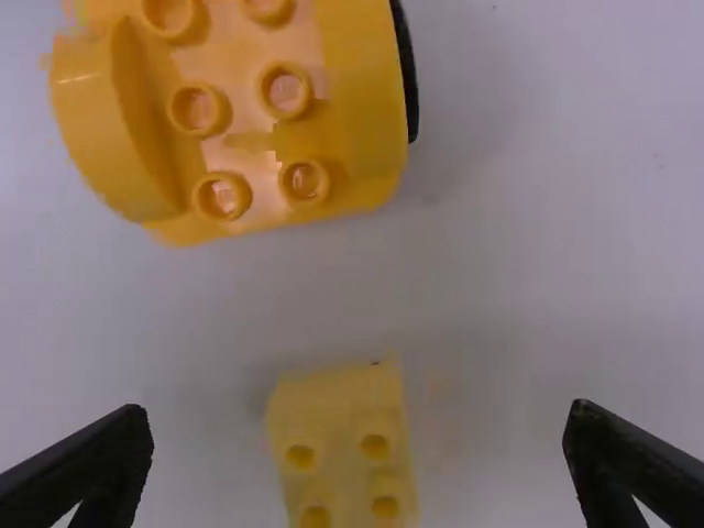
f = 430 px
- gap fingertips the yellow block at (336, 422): 0.5 centimetres
